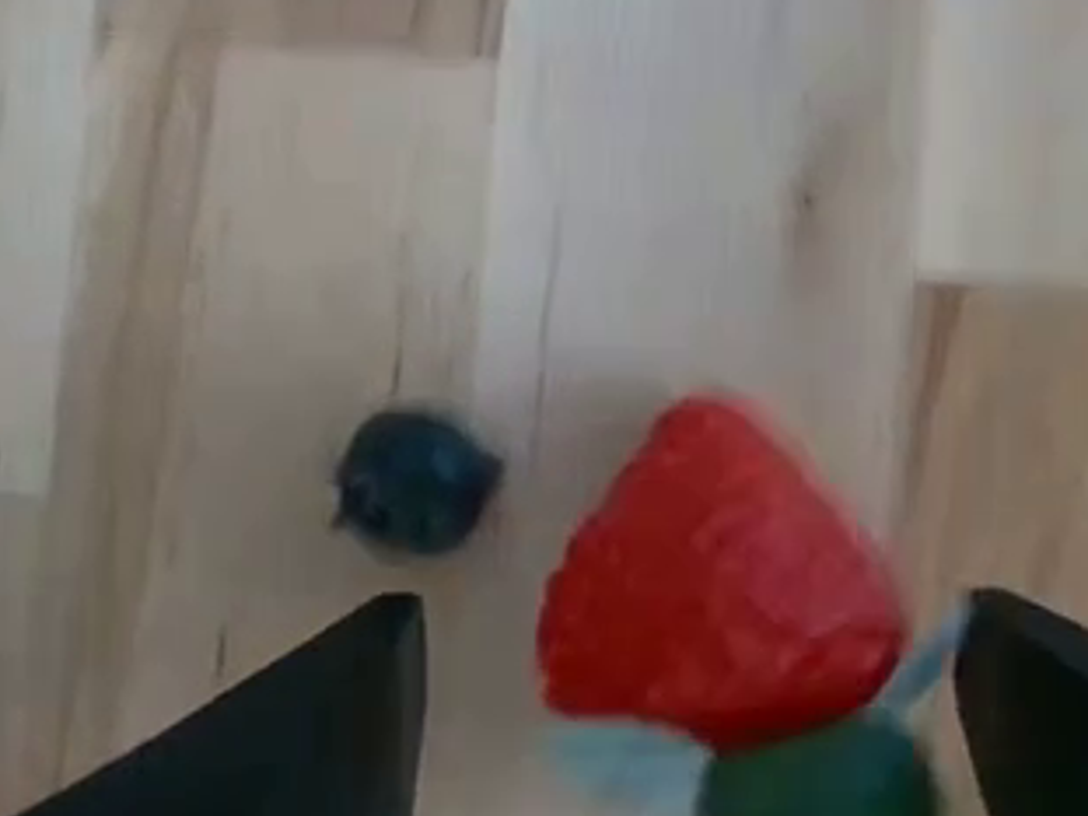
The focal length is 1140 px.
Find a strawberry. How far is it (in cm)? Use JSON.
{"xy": [722, 621], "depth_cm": 8.8}
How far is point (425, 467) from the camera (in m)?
0.108
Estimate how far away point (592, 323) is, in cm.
11.9
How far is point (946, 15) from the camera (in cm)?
11.8
